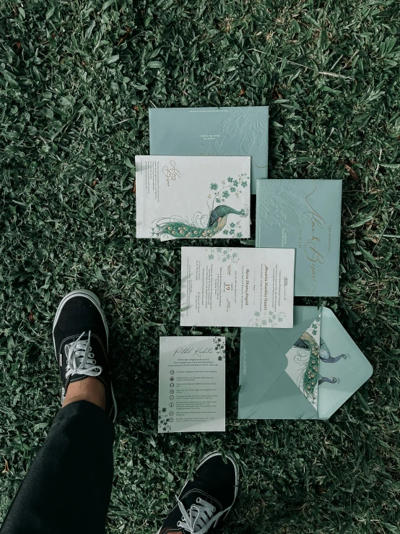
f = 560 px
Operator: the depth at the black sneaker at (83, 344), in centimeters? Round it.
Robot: The depth is 101 cm.
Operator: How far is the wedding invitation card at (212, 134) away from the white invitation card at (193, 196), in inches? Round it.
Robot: I'd say 5 in.
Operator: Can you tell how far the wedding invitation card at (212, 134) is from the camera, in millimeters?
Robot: Estimated at 1010 mm.
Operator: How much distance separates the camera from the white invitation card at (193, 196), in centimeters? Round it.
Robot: Approximately 102 cm.
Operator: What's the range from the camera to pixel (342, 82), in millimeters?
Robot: Roughly 1012 mm from the viewpoint.
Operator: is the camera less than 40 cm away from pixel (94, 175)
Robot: No
